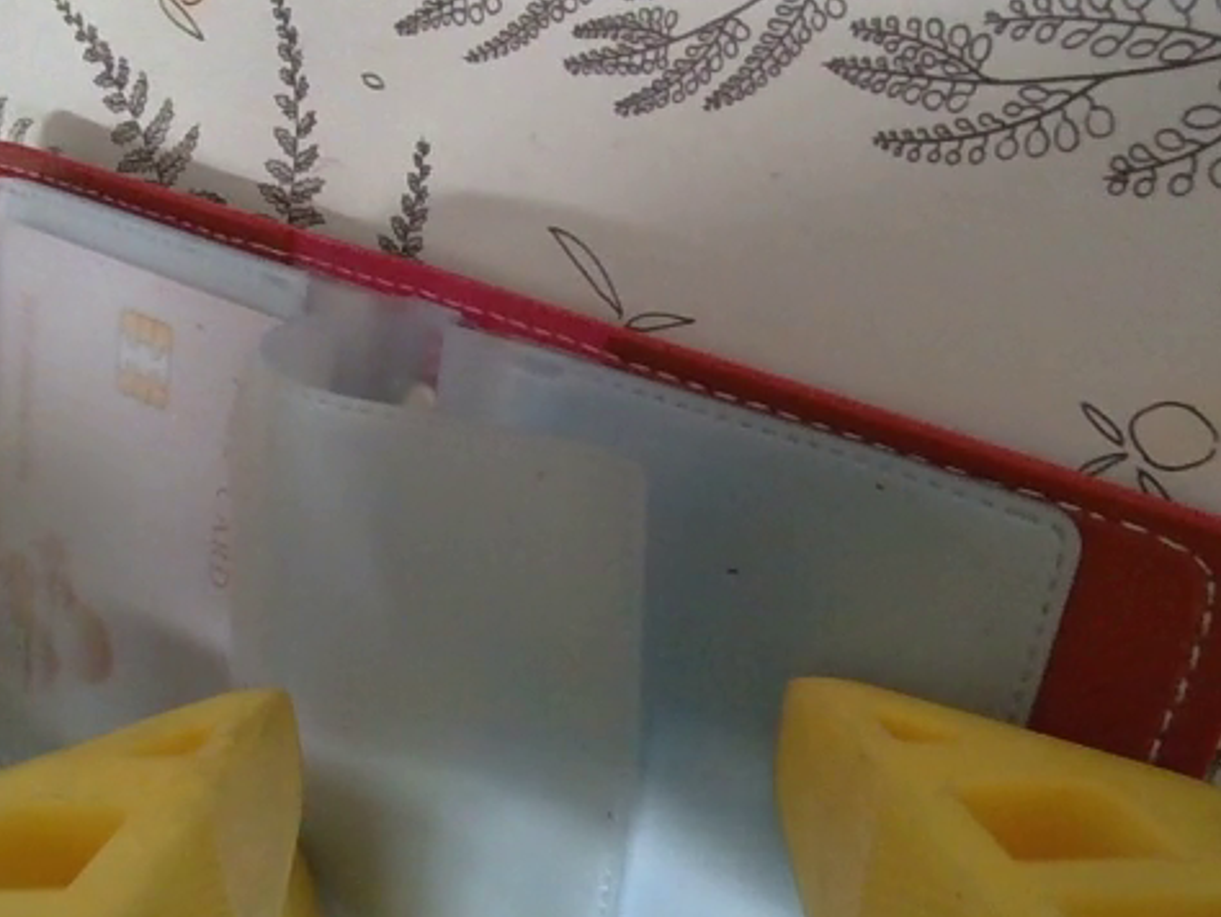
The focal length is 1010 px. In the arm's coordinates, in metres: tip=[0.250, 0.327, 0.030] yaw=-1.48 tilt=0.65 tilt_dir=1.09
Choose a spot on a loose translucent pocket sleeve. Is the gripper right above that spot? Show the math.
Loose translucent pocket sleeve: pixel (449, 606)
Going straight down, the gripper lands at: (613, 678)
Offset right in the picture ≈ -0.018 m
Offset up in the picture ≈ 0.006 m
Picture right, in the arm's axes = (cos(yaw), sin(yaw)) = (cos(-1.48), sin(-1.48)) = (0.091, -0.996)
Picture up, in the arm's axes = (-sin(yaw), cos(yaw)) = (0.996, 0.091)
Move = offset right * picture right + offset up * picture up = -0.018 * (0.091, -0.996) + 0.006 * (0.996, 0.091) = (0.004, 0.018) m
New position = tip + move = (0.250, 0.327) + (0.004, 0.018) = (0.254, 0.345) m
Distance to move = sqrt(0.004^2 + 0.018^2) = 0.018 m
Lined up (within 0.02 m)? 0.018 < 0.02, so yes
